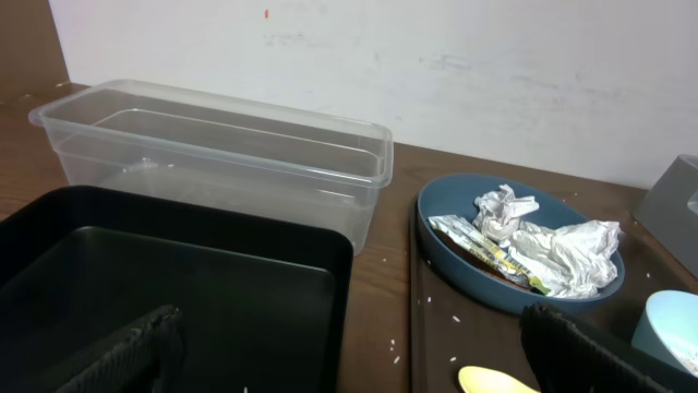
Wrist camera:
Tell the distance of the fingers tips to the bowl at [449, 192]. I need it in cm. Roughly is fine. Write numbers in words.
thirty-six centimetres
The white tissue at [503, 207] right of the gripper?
yep
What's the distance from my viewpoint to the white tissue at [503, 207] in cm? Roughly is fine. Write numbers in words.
thirty-eight centimetres
